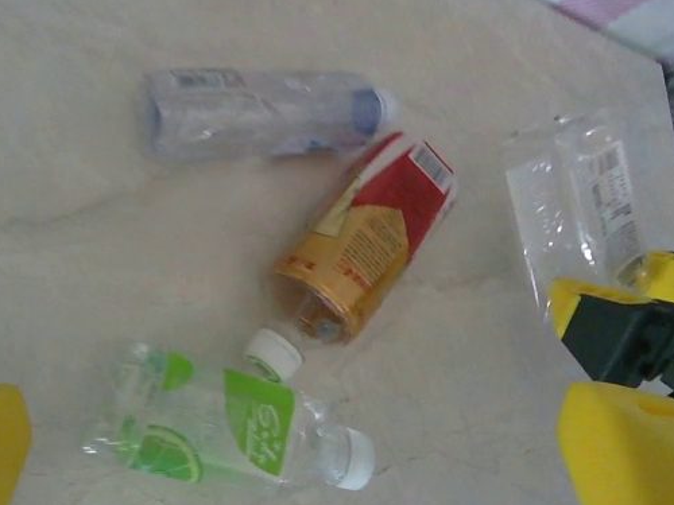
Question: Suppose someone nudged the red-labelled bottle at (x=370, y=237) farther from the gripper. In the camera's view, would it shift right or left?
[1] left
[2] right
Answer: [2]

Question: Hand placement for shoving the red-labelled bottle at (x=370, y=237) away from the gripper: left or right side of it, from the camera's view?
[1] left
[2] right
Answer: [1]

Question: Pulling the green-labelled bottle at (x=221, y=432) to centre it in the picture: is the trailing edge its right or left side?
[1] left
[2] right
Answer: [1]

